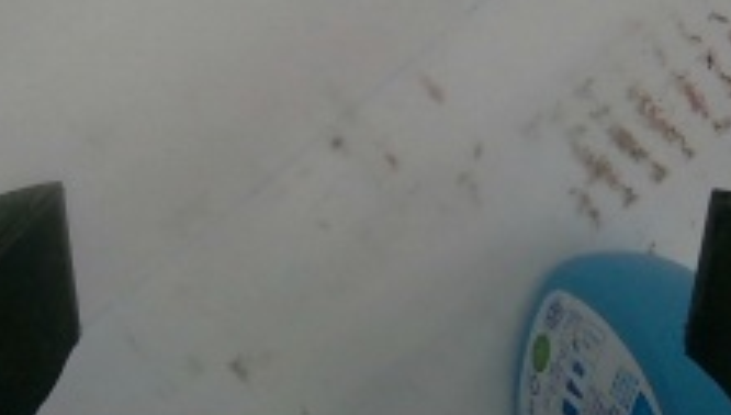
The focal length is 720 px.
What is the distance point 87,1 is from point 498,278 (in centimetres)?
14.8

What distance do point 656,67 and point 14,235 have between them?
19.1cm

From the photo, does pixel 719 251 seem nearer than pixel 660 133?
Yes

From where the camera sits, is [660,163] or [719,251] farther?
[660,163]

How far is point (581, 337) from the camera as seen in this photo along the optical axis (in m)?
0.19

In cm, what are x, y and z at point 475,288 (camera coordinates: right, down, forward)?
(3.3, 2.5, 22.6)

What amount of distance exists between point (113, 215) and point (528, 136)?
0.415 feet

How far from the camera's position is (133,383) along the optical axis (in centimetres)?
22.1

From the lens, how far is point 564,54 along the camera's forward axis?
0.700 feet

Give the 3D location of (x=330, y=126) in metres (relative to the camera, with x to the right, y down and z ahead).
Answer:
(-0.011, -0.024, 0.211)

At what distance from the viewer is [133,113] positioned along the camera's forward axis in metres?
0.20

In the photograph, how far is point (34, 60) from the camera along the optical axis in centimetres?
19.8

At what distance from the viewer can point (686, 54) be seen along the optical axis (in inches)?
8.55

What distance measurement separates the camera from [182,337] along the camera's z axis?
8.64 inches

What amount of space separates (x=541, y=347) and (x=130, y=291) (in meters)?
0.12

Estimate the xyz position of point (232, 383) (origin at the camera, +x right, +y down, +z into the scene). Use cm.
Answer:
(-4.2, 5.5, 22.4)

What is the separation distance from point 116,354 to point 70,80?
0.09 m

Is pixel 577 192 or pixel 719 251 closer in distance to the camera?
pixel 719 251

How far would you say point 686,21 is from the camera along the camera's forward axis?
215 mm

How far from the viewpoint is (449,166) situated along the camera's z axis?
0.710ft

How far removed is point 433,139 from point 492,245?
3.8 cm
